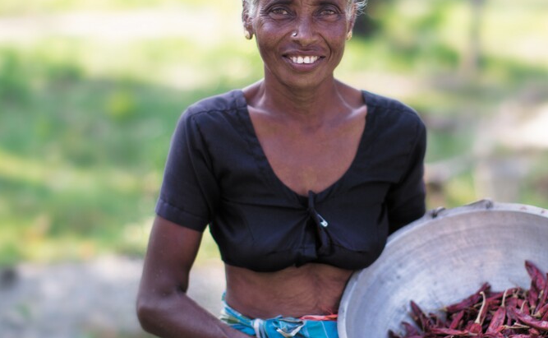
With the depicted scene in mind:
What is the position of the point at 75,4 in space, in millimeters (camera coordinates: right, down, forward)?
(-2827, -2337, 13886)

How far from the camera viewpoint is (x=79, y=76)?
406 inches

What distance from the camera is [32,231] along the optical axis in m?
6.60

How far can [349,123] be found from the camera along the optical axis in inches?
96.7

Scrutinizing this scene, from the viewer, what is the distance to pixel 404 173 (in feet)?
8.25

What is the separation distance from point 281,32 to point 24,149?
6470 mm

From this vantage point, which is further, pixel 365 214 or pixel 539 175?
pixel 539 175

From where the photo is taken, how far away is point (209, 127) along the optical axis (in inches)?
93.1

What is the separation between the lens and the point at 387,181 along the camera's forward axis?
8.08 ft

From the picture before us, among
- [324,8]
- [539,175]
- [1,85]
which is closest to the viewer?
[324,8]

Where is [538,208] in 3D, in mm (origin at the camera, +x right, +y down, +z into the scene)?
(638, 95, 2350)

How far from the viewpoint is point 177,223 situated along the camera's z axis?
2367 millimetres

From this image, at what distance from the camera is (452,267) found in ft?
8.10

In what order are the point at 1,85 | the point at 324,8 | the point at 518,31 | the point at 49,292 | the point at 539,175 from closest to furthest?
the point at 324,8, the point at 49,292, the point at 539,175, the point at 1,85, the point at 518,31

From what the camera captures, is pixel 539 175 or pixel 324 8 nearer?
pixel 324 8

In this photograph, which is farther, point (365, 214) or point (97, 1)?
point (97, 1)

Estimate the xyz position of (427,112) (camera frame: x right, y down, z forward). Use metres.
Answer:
(1.46, -0.54, 9.28)

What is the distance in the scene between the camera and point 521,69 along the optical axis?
10.7 m

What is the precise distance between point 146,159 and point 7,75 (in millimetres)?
2618

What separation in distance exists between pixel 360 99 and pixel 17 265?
4080 millimetres

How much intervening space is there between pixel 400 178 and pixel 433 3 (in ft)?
36.8

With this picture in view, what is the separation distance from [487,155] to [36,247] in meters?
3.34

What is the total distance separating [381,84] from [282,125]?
8.07 meters
